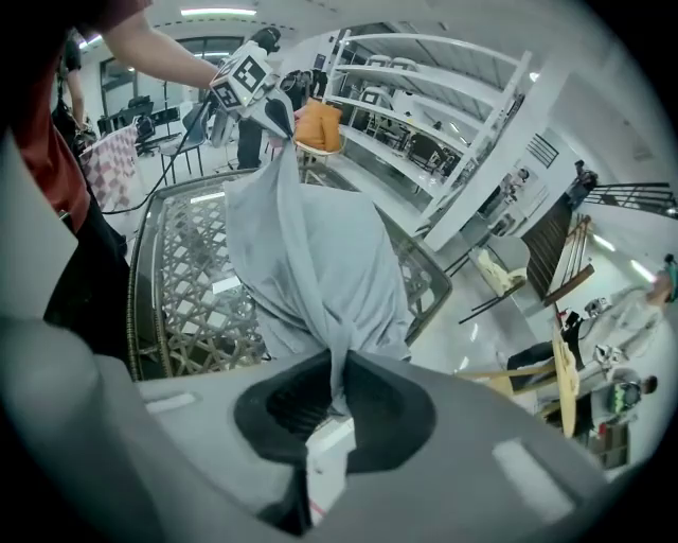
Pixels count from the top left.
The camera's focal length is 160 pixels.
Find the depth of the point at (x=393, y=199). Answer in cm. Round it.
183 cm
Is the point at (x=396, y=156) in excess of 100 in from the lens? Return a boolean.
false
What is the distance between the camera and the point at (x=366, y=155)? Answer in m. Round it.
2.46 m
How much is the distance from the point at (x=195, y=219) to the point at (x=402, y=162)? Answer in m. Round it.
1.77 m
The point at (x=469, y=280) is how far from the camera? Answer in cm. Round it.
160 cm
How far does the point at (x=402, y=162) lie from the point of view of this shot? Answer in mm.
1387 mm
